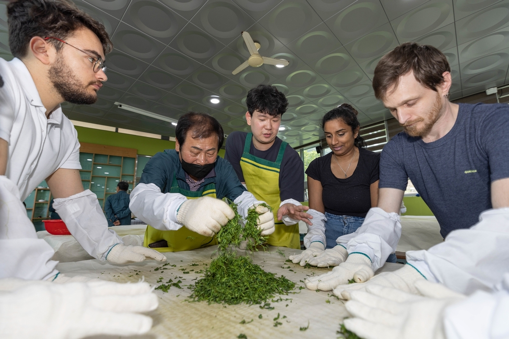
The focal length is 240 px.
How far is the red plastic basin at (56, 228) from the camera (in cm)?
273.6
